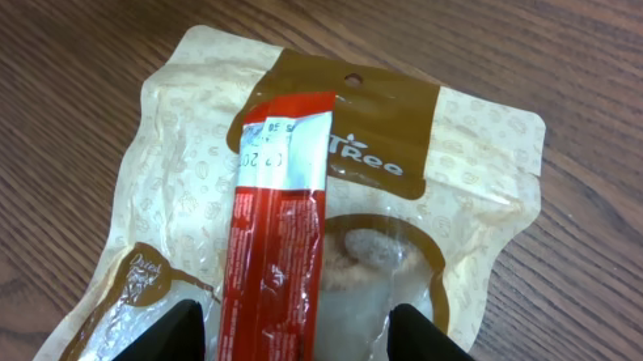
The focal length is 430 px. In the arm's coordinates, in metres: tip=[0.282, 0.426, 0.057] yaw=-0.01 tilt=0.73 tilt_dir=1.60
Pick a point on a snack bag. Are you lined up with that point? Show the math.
Snack bag: pixel (436, 151)
Where the gripper would land if lowered straight down: (302, 319)
Error right in the picture ≈ 0.048 m
Error up in the picture ≈ 0.058 m
Picture right, in the arm's axes = (cos(yaw), sin(yaw)) = (cos(-0.01), sin(-0.01)) = (1.000, -0.010)
Picture up, in the arm's axes = (-sin(yaw), cos(yaw)) = (0.010, 1.000)
Move = error right × picture right + error up × picture up = 0.048 × (1.000, -0.010) + 0.058 × (0.010, 1.000) = (0.049, 0.058) m
New position = tip + move = (0.282, 0.426) + (0.049, 0.058) = (0.331, 0.484) m
Length of the move = √(0.049² + 0.058²) = 0.076 m
Lined up (within 0.02 m)? 0.076 ≥ 0.02, so no
